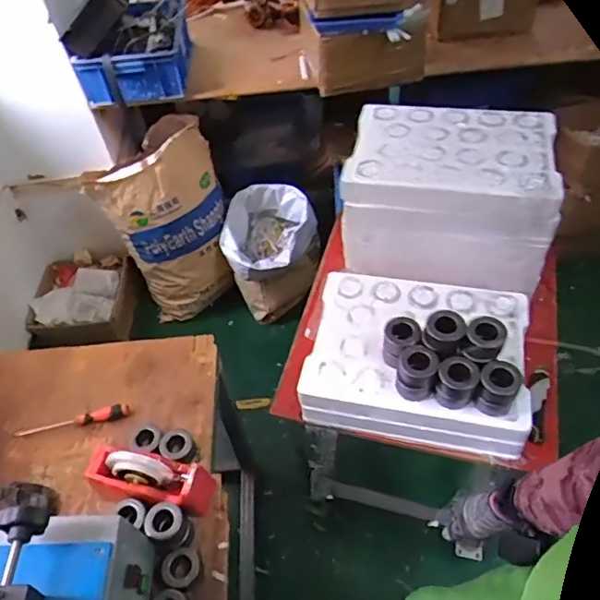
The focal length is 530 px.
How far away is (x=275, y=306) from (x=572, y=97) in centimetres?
147.1

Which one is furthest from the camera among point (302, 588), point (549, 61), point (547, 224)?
point (549, 61)

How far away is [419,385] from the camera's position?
0.84 metres

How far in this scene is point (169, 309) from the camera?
76.25 inches

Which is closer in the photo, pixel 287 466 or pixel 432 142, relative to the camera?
pixel 432 142

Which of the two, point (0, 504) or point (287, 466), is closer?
point (0, 504)

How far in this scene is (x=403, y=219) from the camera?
992mm

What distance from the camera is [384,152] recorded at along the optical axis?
100.7 centimetres

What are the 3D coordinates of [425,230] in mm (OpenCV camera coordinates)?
(237, -132, 1004)

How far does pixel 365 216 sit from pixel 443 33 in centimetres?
95.9

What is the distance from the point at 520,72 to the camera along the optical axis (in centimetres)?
170.2

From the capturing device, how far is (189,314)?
1954 millimetres

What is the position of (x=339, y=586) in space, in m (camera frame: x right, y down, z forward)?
(0.103, 0.752, 1.391)

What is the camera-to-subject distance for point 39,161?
1713 millimetres

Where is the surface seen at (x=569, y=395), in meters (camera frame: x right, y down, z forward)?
(0.890, 0.316, 1.753)

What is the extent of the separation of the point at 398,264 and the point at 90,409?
2.237 feet

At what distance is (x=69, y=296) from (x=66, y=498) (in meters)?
0.99

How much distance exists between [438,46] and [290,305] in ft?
3.14

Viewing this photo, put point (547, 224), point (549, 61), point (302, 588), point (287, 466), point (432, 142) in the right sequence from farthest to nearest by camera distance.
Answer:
point (549, 61) > point (287, 466) > point (302, 588) > point (432, 142) > point (547, 224)

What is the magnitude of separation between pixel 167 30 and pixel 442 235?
1.06m

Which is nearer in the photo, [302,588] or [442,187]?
[442,187]

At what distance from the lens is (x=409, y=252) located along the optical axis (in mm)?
1045

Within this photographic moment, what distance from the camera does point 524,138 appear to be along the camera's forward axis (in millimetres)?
1001
